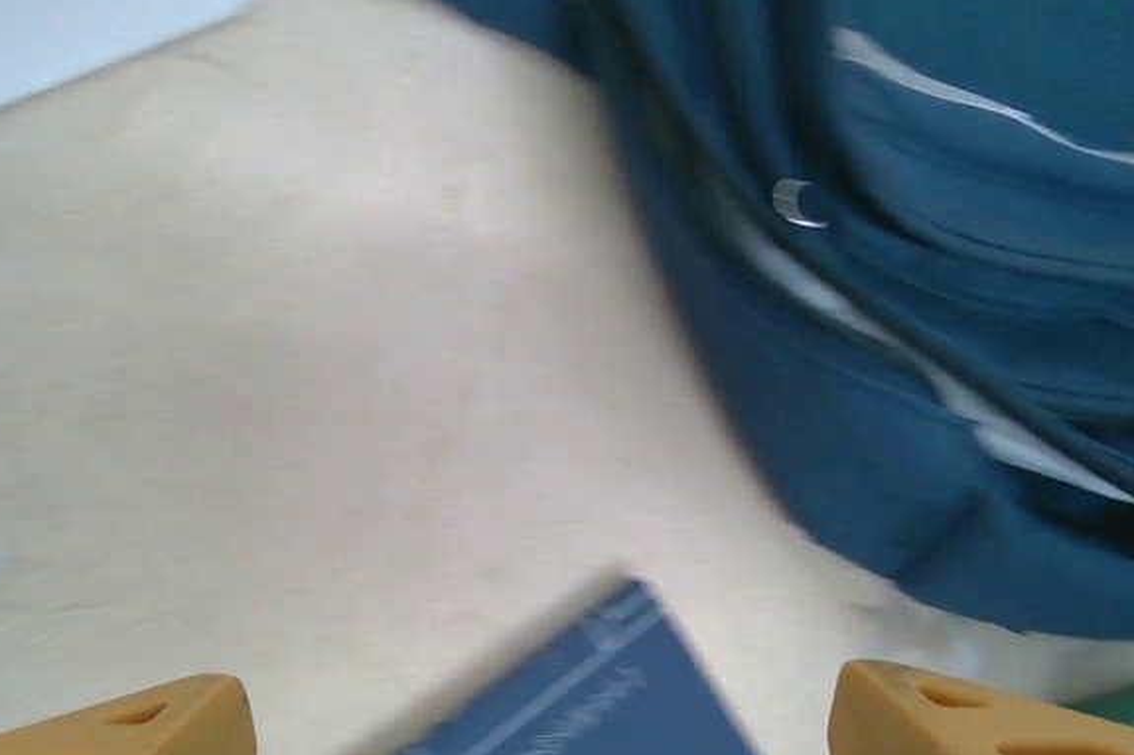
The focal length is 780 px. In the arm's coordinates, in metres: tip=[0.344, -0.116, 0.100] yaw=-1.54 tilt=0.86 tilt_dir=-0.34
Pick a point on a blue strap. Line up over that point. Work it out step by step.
Blue strap: at (511, 0)
Where the gripper would land: (394, 701)
Offset right in the image ≈ 0.019 m
Offset up in the image ≈ 0.193 m
Image right, in the arm's axes = (cos(yaw), sin(yaw)) = (cos(-1.54), sin(-1.54)) = (0.031, -1.000)
Image up, in the arm's axes = (-sin(yaw), cos(yaw)) = (1.000, 0.031)
Move = offset right × image right + offset up × image up = 0.019 × (0.031, -1.000) + 0.193 × (1.000, 0.031) = (0.194, -0.013) m
Target = tip + move = (0.344, -0.116) + (0.194, -0.013) = (0.538, -0.129) m
Length of the move = √(0.194² + (-0.013)²) = 0.194 m
Lined up before the move (within 0.02 m)? 0.194 ≥ 0.02, so no
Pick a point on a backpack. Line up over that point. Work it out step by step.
Backpack: at (898, 154)
Where the gripper would land: (394, 701)
Offset right in the image ≈ 0.108 m
Offset up in the image ≈ 0.131 m
Image right, in the arm's axes = (cos(yaw), sin(yaw)) = (cos(-1.54), sin(-1.54)) = (0.031, -1.000)
Image up, in the arm's axes = (-sin(yaw), cos(yaw)) = (1.000, 0.031)
Move = offset right × image right + offset up × image up = 0.108 × (0.031, -1.000) + 0.131 × (1.000, 0.031) = (0.134, -0.104) m
Target = tip + move = (0.344, -0.116) + (0.134, -0.104) = (0.478, -0.220) m
Length of the move = √(0.134² + (-0.104)²) = 0.170 m
Lined up before the move (within 0.02 m)? 0.170 ≥ 0.02, so no
